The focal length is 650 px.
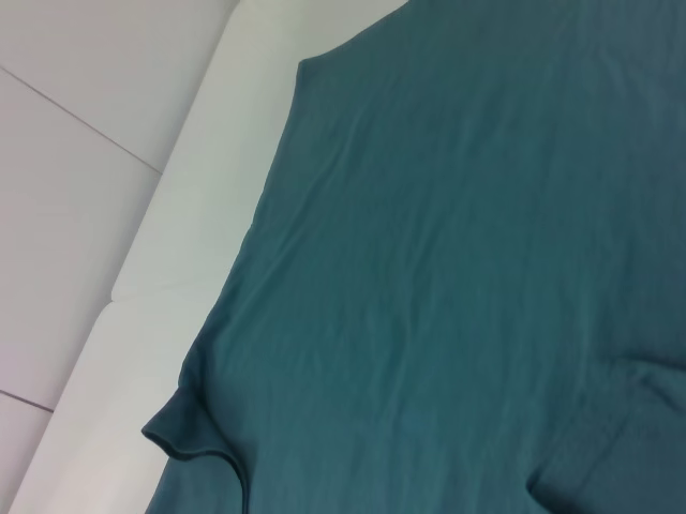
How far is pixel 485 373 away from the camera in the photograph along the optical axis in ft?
1.265

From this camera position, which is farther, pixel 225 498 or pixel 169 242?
pixel 169 242

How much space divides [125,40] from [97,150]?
0.636ft

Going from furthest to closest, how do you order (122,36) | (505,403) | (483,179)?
1. (122,36)
2. (483,179)
3. (505,403)

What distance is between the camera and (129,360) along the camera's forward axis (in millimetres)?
759

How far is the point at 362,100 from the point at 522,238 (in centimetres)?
30.6

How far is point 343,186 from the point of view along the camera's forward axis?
1.995 feet

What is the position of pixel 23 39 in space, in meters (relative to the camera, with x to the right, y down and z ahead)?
(-0.459, -0.310, 0.920)

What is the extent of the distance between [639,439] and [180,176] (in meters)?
0.782

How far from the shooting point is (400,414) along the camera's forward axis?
417 millimetres

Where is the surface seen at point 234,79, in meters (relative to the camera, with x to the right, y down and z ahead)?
(-0.176, -0.274, 0.993)

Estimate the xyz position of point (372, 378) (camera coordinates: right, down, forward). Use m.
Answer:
(0.016, 0.083, 0.452)

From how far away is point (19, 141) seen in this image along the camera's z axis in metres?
0.895

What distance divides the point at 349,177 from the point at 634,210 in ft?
0.956

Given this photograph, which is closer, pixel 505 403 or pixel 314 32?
pixel 505 403

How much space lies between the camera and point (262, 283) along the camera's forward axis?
0.619 m

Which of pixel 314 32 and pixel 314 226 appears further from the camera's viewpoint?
pixel 314 32

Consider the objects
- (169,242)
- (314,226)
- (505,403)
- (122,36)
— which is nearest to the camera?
(505,403)

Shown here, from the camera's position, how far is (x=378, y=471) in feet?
1.336

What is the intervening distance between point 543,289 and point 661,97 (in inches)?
5.40

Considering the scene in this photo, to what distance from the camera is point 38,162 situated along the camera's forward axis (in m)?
0.907

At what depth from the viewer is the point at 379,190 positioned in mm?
562

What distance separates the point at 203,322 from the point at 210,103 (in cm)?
46.8
